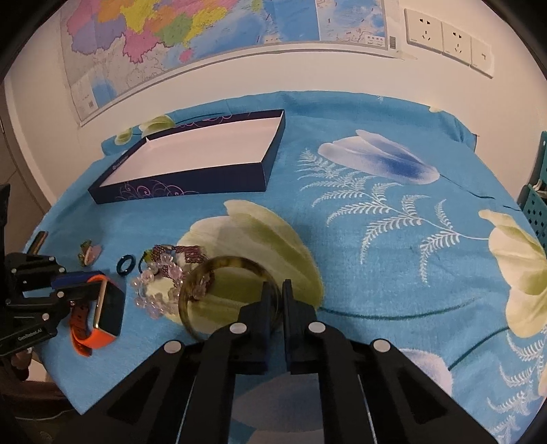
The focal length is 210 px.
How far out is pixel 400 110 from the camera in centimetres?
30.7

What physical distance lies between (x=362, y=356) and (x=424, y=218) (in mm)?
144

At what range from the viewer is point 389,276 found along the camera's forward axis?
0.402 ft

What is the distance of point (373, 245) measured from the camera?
0.141m

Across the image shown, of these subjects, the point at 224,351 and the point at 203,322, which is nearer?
the point at 224,351

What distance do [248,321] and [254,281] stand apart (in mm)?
53

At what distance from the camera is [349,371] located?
54 mm

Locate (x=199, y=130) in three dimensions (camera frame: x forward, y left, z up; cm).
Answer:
(33.3, 13.9, 19.4)

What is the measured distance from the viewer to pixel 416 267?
12.2 centimetres

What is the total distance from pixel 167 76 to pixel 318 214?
481 mm

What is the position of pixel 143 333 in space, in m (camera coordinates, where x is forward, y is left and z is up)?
(0.116, 0.093, -0.069)

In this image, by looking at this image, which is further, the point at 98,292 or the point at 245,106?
the point at 245,106

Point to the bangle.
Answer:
[219,270]

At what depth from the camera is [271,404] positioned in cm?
8.3

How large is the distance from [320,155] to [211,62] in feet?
1.103

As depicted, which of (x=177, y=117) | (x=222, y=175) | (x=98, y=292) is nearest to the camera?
(x=98, y=292)

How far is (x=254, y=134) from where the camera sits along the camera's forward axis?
0.306 metres

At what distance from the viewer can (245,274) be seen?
5.55 inches
